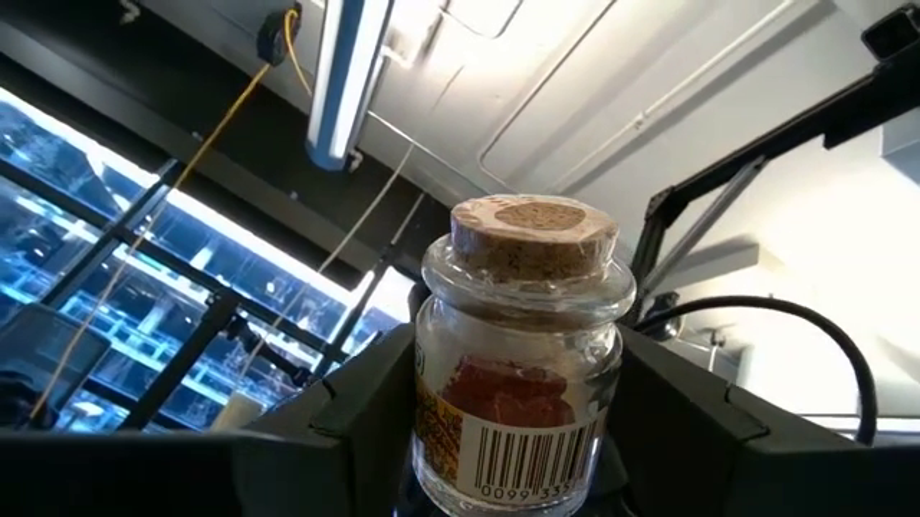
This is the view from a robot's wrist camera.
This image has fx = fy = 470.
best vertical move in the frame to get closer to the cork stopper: up
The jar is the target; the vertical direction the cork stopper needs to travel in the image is down.
